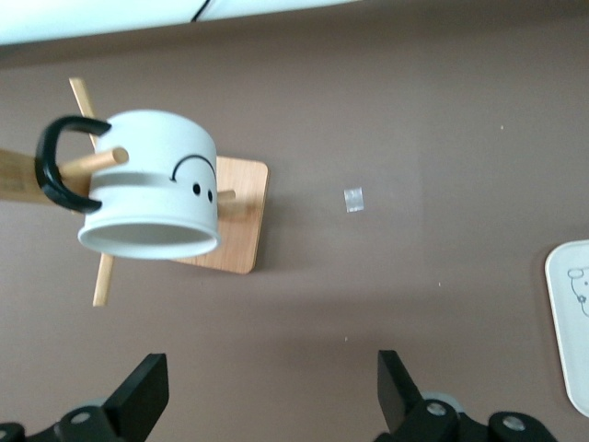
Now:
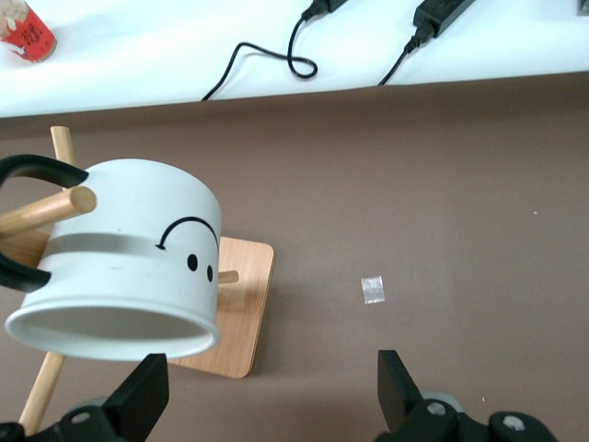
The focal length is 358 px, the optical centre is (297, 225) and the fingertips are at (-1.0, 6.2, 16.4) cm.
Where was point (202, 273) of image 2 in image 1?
[204, 196]
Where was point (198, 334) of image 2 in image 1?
[206, 239]
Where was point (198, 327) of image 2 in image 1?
[205, 234]
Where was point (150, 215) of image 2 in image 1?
[162, 156]
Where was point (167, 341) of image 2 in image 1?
[184, 244]
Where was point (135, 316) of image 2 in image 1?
[161, 228]
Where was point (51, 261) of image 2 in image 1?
[99, 193]
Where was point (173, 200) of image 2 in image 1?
[177, 142]
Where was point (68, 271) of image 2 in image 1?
[112, 199]
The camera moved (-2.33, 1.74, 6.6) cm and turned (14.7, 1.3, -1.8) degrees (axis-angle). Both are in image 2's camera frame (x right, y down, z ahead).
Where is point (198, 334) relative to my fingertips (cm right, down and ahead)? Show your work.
In image 1: (206, 239)
Lens distortion: small
With the camera's turn undone = (206, 239) rotated by (-14.7, -1.3, 1.8) degrees = (191, 331)
Shift in x = 191 - 198 = -7 px, too small to triangulate
Estimated depth ≈ 20.7 cm
Right of the camera = (x - centre x) · depth / focal length = (198 - 297) · 20.7 / 358 = -5.7 cm
Down from the camera = (y - centre y) · depth / focal length = (334 - 225) · 20.7 / 358 = 6.3 cm
From the fingertips = (right, down, depth) - fingertips = (-5.7, 6.3, 20.7) - (-1.0, 6.2, 16.4) = (-4.7, 0.1, 4.3) cm
Would the fingertips close on that exact spot? no
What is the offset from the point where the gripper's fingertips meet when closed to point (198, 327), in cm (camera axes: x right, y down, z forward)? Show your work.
In image 1: (205, 234)
Lens distortion: small
With the camera's turn undone = (205, 234) rotated by (-14.7, -1.3, 1.8) degrees = (191, 326)
Shift in x = 191 - 198 = -7 px, too small to triangulate
Estimated depth ≈ 20.2 cm
Right of the camera = (x - centre x) · depth / focal length = (198 - 297) · 20.2 / 358 = -5.6 cm
Down from the camera = (y - centre y) · depth / focal length = (327 - 225) · 20.2 / 358 = 5.8 cm
From the fingertips = (right, down, depth) - fingertips = (-5.6, 5.8, 20.2) - (-1.0, 6.2, 16.4) = (-4.6, -0.4, 3.8) cm
Would the fingertips close on that exact spot? no
